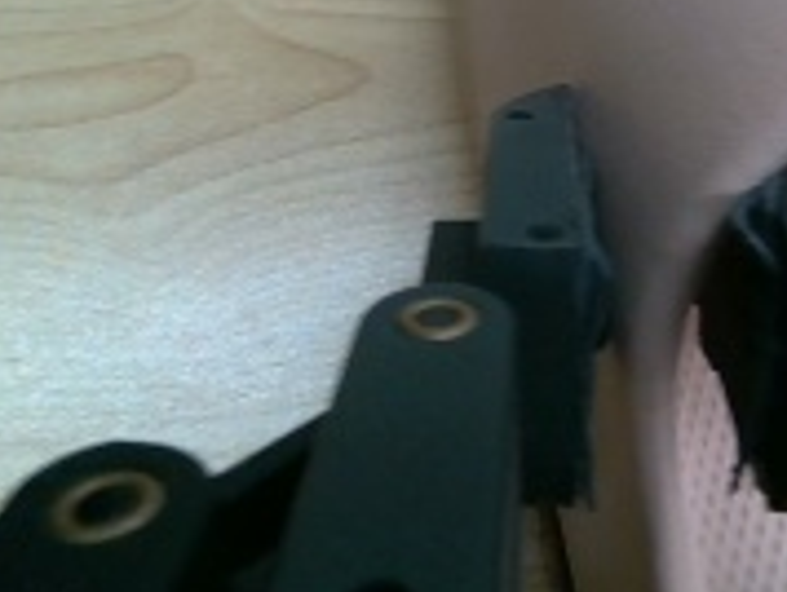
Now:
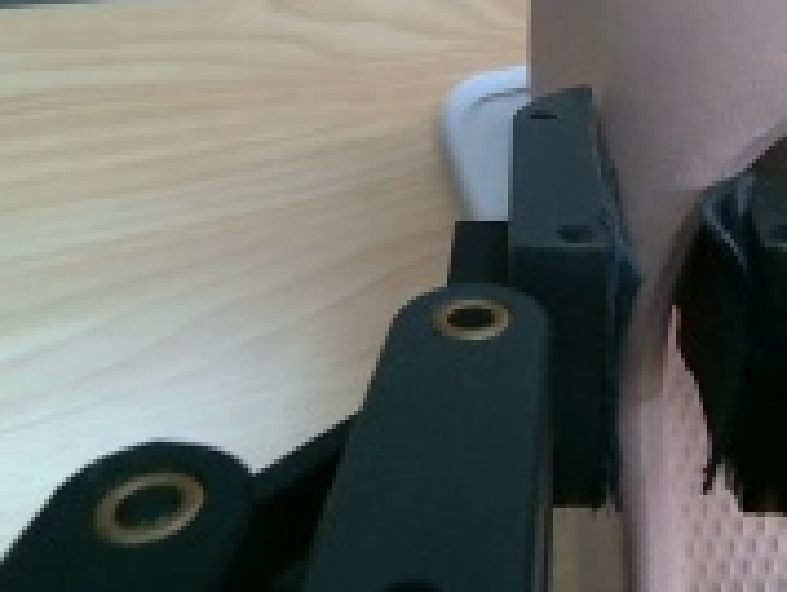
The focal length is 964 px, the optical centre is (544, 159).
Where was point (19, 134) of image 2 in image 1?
out of view
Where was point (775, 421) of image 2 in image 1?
on the gripper
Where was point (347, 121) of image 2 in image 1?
out of view
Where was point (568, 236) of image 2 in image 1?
on the gripper
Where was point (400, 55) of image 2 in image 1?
out of view
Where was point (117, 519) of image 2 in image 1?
on the gripper
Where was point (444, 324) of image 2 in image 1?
on the gripper
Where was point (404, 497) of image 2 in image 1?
on the gripper
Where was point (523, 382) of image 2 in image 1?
on the gripper
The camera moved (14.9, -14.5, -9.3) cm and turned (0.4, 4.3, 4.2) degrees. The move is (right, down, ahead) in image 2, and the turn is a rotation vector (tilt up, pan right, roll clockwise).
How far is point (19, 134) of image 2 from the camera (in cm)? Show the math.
In image 1: out of view, so can't triangulate
Depth ≈ 31.1 cm
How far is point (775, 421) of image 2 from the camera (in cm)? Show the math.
In image 1: it moves with the camera, so can't triangulate
Depth ≈ 8.3 cm
